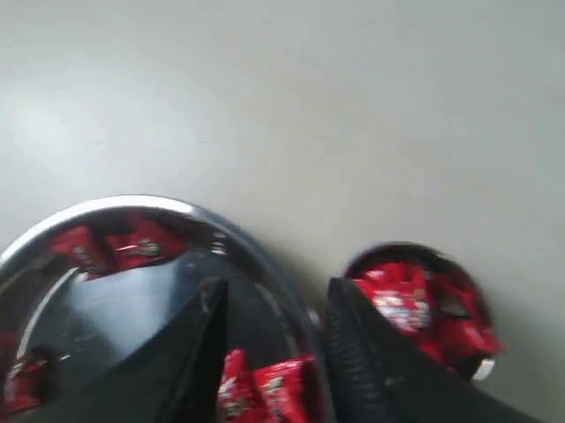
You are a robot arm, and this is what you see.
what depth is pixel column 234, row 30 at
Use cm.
31.3cm

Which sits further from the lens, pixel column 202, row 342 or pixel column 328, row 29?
Pixel column 328, row 29

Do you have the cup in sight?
Yes

